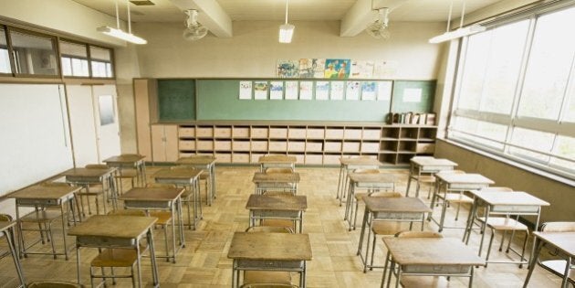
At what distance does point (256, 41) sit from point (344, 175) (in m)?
3.80

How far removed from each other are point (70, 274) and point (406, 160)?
6954mm

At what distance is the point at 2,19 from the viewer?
370 cm

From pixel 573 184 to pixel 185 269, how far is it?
4.91 m

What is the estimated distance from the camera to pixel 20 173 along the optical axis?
402cm

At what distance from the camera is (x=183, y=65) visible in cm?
690

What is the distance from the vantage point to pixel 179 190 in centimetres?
339

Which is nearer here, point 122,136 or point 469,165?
point 469,165

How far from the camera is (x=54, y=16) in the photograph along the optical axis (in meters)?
4.46

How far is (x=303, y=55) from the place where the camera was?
6.88 meters

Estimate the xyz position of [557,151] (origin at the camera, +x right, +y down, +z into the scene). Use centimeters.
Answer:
(395, 11, 413)

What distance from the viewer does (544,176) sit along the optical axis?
3959 millimetres

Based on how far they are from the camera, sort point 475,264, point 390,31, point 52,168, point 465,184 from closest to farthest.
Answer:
point 475,264, point 465,184, point 52,168, point 390,31

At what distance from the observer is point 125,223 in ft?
8.32

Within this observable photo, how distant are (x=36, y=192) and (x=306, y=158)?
508 cm

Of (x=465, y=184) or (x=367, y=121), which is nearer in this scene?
(x=465, y=184)

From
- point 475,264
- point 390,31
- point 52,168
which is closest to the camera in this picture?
point 475,264

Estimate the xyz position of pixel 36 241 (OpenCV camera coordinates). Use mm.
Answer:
(-3196, 1246, 3596)

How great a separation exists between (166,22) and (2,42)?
3407 mm

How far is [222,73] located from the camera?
22.8ft

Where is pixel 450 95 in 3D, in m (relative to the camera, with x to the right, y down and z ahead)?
(3.86, -1.15, 6.68)

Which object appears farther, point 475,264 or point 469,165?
point 469,165

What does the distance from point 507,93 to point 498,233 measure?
257 cm
